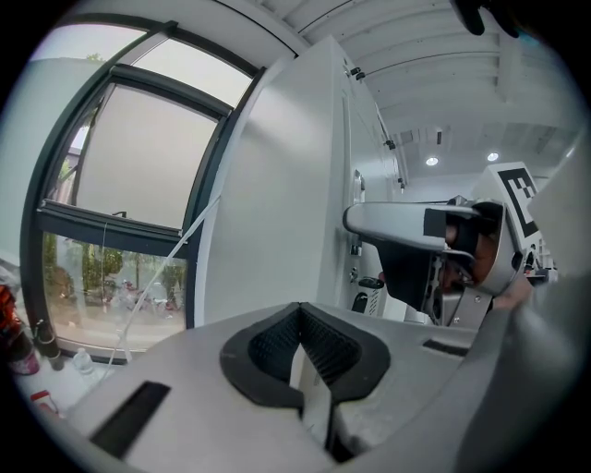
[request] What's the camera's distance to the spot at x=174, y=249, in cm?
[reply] 33.4 cm.
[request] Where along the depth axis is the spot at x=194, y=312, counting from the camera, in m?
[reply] 0.551 m.
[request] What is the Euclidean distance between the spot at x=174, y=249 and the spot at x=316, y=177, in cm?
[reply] 44.0 cm.
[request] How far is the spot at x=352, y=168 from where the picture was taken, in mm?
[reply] 165 mm.
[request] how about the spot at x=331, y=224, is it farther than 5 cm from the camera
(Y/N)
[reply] Y.
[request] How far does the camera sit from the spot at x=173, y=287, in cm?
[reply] 58.6 cm.
